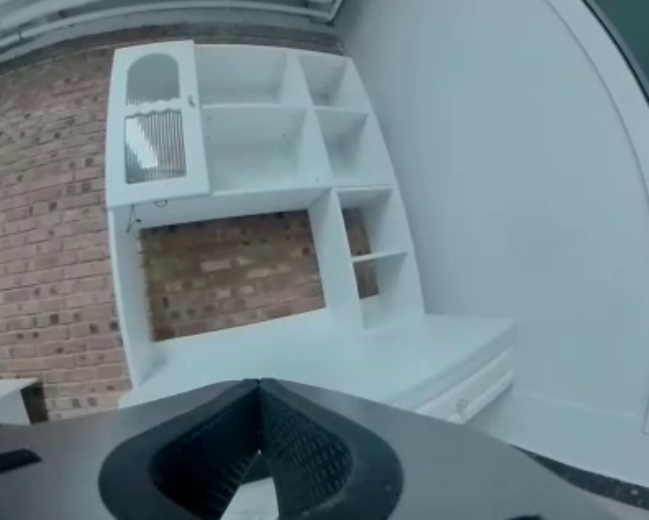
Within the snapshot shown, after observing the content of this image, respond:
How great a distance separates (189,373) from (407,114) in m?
1.37

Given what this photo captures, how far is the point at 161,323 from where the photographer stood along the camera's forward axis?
0.77 meters

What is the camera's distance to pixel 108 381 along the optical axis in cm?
64.7

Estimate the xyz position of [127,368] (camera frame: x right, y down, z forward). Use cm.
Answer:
(-70.4, 41.3, 68.7)

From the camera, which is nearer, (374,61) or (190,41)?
(190,41)

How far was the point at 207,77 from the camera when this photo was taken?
0.80 m

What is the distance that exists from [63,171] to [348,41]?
171.4cm

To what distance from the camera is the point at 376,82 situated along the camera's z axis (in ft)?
3.92

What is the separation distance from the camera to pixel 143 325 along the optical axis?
0.63 meters

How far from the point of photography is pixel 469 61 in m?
0.78

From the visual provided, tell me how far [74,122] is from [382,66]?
1.52m

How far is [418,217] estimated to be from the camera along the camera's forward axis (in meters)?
1.16

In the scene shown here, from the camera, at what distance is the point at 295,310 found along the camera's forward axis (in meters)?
1.01

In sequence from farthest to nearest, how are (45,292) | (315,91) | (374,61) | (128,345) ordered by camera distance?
(374,61)
(315,91)
(45,292)
(128,345)

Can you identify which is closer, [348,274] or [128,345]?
[128,345]

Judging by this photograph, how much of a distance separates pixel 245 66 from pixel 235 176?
47.3cm

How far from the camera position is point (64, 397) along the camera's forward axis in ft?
1.80

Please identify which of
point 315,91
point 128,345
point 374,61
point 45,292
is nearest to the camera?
point 128,345

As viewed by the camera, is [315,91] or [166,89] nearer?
[166,89]

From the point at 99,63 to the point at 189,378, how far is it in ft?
4.85

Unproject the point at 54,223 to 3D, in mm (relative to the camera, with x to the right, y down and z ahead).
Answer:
(-1012, -138, 597)

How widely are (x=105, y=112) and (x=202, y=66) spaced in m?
0.49

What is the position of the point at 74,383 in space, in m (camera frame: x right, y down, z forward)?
(-0.901, 0.482, 0.579)
